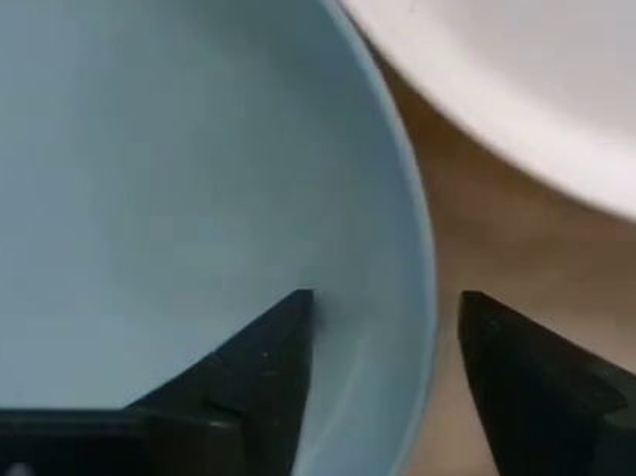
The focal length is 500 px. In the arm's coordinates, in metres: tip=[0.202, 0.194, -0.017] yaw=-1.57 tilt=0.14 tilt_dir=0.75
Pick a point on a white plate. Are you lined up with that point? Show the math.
White plate: pixel (630, 63)
Going straight down, the gripper lands at: (395, 312)
Error right in the image ≈ 0.042 m
Error up in the image ≈ 0.051 m
Image right, in the arm's axes = (cos(yaw), sin(yaw)) = (cos(-1.57), sin(-1.57)) = (0.001, -1.000)
Image up, in the arm's axes = (-sin(yaw), cos(yaw)) = (1.000, 0.001)
Move = error right × image right + error up × image up = 0.042 × (0.001, -1.000) + 0.051 × (1.000, 0.001) = (0.051, -0.042) m
New position = tip + move = (0.202, 0.194) + (0.051, -0.042) = (0.253, 0.152) m
Distance to move = √(0.051² + (-0.042)²) = 0.066 m
Lined up (within 0.02 m)? 0.066 ≥ 0.02, so no
